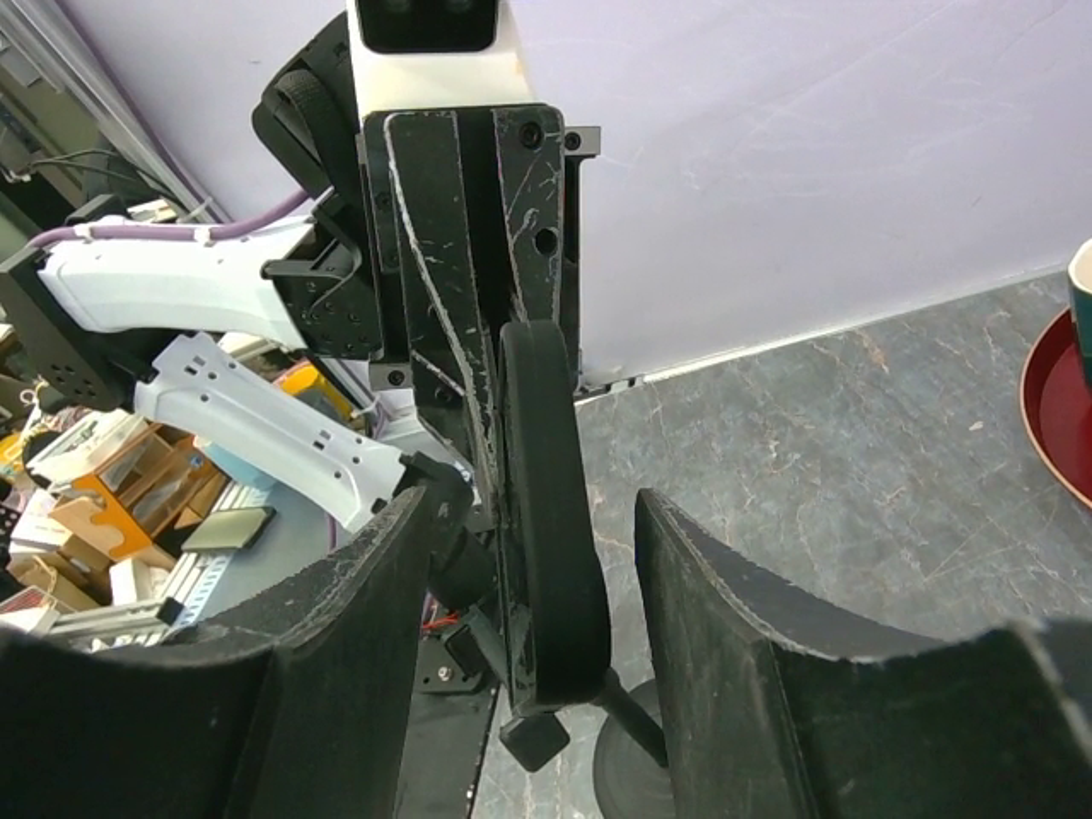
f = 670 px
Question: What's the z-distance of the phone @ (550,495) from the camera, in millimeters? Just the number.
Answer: 117

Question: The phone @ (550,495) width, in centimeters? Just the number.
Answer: 1.2

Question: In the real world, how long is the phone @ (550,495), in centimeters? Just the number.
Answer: 7.1

